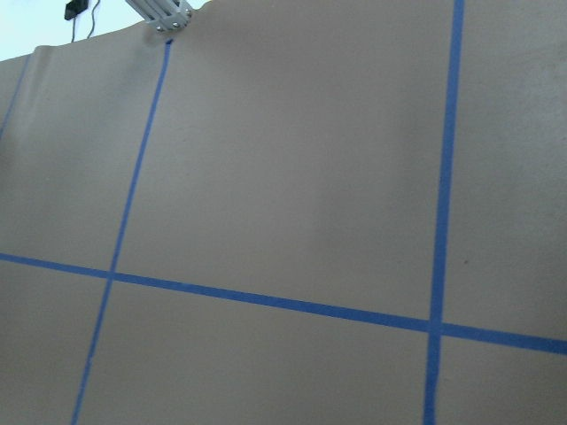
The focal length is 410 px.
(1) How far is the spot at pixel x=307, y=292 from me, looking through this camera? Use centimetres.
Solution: 39 centimeters
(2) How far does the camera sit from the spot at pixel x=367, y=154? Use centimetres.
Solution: 41 centimeters
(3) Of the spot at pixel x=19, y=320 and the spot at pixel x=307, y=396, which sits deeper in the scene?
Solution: the spot at pixel x=19, y=320
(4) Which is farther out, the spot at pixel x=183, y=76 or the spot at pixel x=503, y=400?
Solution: the spot at pixel x=183, y=76
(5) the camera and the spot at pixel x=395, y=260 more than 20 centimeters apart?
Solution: yes
